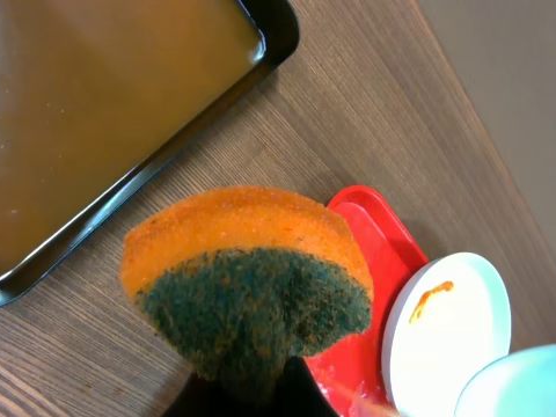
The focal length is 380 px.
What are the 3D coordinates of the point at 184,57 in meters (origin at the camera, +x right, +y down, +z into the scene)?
(-0.065, -0.105, 0.256)

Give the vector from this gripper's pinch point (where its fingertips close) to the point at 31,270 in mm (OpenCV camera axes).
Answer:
(-123, -1, 95)

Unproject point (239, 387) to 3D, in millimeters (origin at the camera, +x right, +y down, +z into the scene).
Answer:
(-7, 34, 71)

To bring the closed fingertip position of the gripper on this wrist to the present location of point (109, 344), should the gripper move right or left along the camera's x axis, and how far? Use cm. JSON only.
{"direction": "left", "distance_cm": 9.6}

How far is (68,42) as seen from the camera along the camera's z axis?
21.4 cm

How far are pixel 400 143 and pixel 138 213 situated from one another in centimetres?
27.6

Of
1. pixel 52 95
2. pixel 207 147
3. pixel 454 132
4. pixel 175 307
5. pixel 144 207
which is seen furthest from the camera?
pixel 454 132

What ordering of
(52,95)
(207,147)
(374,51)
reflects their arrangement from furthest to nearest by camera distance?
1. (374,51)
2. (207,147)
3. (52,95)

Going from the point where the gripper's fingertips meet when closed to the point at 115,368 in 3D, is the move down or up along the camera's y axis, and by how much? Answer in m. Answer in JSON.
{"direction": "down", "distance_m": 0.065}

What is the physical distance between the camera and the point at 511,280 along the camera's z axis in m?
0.516

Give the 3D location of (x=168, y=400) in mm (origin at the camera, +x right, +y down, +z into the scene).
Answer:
(-72, 127, 242)

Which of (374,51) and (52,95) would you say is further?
(374,51)

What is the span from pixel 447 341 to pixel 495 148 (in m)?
0.262

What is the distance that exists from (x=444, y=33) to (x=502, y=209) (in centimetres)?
23.8

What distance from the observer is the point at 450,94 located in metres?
0.453

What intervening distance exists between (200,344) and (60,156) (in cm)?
18.4

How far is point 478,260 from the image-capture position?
1.280ft

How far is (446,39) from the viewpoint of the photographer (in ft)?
1.445

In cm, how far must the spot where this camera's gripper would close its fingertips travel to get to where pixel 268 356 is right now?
2.6

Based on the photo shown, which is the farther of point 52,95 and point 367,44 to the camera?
point 367,44

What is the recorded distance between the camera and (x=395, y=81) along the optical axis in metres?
0.396

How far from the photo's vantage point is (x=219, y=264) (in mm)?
69

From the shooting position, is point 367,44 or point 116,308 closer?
point 116,308

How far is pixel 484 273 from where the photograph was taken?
1.326 ft

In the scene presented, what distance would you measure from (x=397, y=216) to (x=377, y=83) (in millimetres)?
133

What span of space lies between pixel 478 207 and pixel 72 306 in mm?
457

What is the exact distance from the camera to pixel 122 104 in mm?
230
